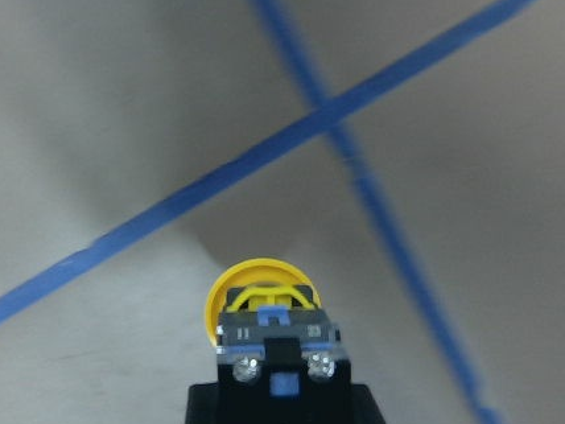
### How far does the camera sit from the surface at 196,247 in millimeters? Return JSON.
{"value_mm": 269}

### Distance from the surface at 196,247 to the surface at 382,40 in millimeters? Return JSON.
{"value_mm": 121}

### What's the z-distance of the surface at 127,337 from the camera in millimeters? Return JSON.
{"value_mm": 269}

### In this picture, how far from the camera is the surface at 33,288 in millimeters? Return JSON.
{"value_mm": 260}

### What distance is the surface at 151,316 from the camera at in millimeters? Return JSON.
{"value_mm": 270}

